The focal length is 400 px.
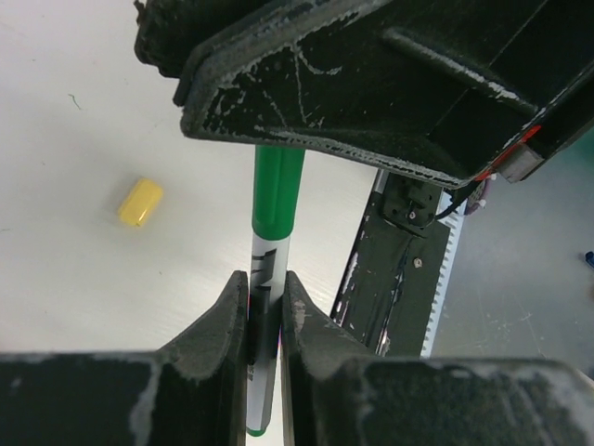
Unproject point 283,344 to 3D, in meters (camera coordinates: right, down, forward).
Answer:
(-0.003, 0.024, 0.080)

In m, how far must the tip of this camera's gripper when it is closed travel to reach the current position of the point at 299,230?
0.268

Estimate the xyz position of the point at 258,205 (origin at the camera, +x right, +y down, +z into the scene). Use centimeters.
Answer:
(-0.9, -0.4, 9.6)

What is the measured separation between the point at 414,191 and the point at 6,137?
408mm

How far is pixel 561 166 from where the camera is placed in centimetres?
61.3

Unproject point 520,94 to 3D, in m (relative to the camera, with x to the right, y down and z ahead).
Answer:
(0.050, -0.029, 0.092)

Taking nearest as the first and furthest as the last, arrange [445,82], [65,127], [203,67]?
1. [203,67]
2. [445,82]
3. [65,127]

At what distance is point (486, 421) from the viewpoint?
0.104 feet

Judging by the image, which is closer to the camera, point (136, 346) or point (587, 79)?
point (587, 79)

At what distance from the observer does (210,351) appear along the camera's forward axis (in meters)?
0.074

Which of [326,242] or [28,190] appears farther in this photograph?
[326,242]

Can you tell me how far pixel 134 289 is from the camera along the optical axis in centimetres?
33.8

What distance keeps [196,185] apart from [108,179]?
0.079 metres

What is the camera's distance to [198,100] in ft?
0.204

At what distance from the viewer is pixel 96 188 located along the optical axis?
1.112ft

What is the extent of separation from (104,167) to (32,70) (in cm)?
10.4

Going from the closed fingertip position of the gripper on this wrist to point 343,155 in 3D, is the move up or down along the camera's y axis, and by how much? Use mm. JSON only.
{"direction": "up", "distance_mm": 34}

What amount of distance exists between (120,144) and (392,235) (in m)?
0.301

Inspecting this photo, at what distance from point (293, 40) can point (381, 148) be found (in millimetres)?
39

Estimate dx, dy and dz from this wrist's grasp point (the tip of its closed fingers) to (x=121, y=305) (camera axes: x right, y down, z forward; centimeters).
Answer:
(-13.8, 5.1, 18.3)

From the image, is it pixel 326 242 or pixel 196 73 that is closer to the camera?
pixel 196 73

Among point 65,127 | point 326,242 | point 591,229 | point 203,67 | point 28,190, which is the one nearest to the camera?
point 203,67

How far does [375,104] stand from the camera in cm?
8.5

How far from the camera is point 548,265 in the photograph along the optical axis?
1.841ft

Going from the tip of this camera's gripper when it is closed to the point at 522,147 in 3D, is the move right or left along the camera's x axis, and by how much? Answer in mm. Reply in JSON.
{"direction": "right", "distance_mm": 71}

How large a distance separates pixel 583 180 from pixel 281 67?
71.2cm

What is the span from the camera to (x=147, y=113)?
1.213 feet
